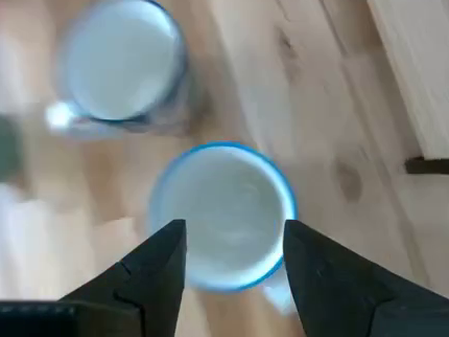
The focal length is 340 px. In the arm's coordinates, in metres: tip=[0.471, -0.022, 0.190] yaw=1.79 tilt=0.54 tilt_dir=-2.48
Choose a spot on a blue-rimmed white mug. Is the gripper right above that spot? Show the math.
Blue-rimmed white mug: at (223, 218)
Going straight down, the gripper lands at: (267, 229)
Offset right in the picture ~ -0.028 m
Offset up in the picture ~ 0.007 m
Picture right, in the arm's axes = (cos(yaw), sin(yaw)) = (cos(1.79), sin(1.79)) = (-0.217, 0.976)
Picture up, in the arm's axes = (-sin(yaw), cos(yaw)) = (-0.976, -0.217)
Move = offset right * picture right + offset up * picture up = -0.028 * (-0.217, 0.976) + 0.007 * (-0.976, -0.217) = (-0.001, -0.029) m
New position = tip + move = (0.471, -0.022) + (-0.001, -0.029) = (0.470, -0.051) m
Distance to move = sqrt((-0.001)**2 + (-0.029)**2) = 0.029 m
Lined up (within 0.02 m)? 0.029 >= 0.02, so no
